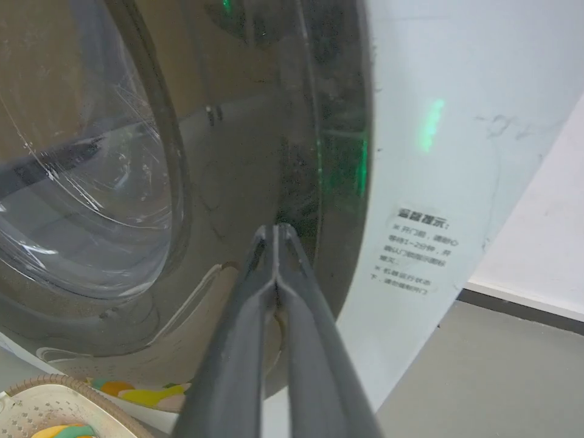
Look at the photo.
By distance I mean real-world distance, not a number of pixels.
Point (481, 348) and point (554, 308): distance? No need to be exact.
It comes to 22 cm.
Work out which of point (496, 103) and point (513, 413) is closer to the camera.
Looks like point (496, 103).
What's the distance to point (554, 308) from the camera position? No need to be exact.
Somewhere near 74 cm.
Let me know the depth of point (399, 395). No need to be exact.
That's 58 cm.
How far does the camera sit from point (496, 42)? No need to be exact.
Around 10 cm.
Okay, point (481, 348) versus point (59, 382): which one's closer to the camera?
Point (59, 382).
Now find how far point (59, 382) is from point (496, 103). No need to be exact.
approx 48 cm
